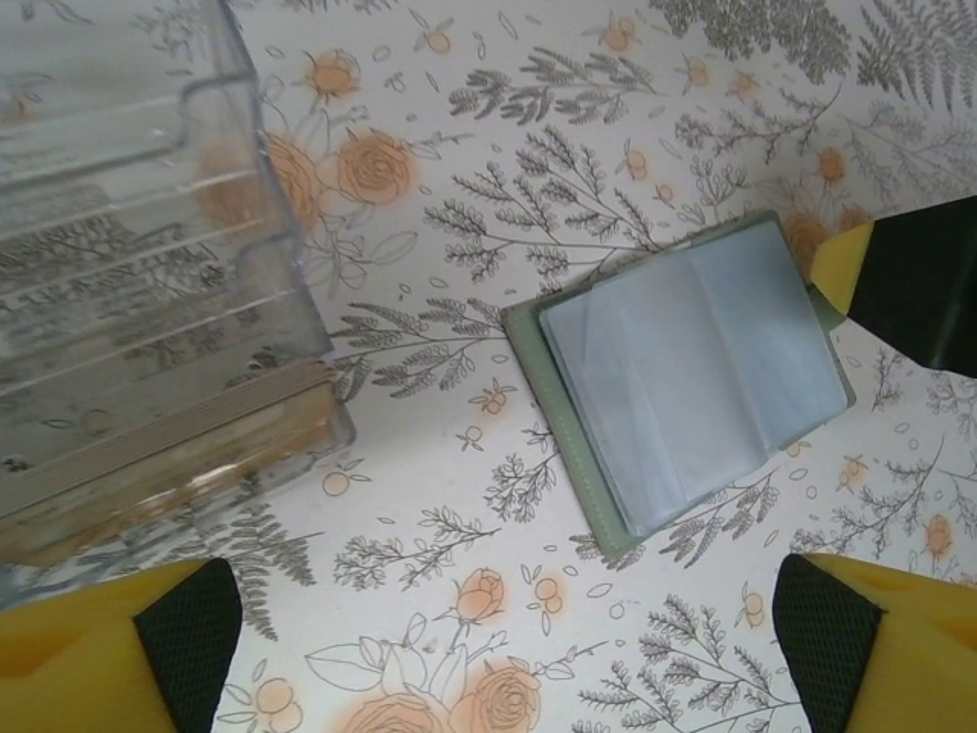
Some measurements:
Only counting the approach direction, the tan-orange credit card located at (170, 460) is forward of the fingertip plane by 4.8 cm.
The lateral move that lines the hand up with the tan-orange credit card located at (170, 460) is 8.0 cm to the left.
